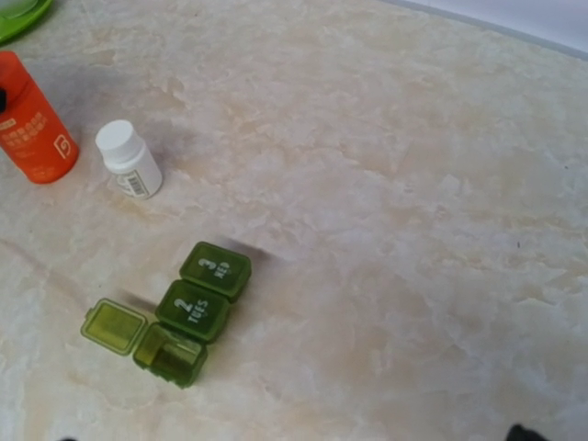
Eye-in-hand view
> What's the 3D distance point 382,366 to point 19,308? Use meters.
Looks like 0.26 meters.
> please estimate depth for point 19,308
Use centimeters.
Point 19,308 sits about 31 centimeters away.
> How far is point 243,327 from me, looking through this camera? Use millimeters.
Estimated at 291 millimeters.
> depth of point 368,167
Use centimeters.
35 centimeters, roughly.
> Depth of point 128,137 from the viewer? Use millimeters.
310 millimeters, roughly.
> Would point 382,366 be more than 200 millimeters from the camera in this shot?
Yes.
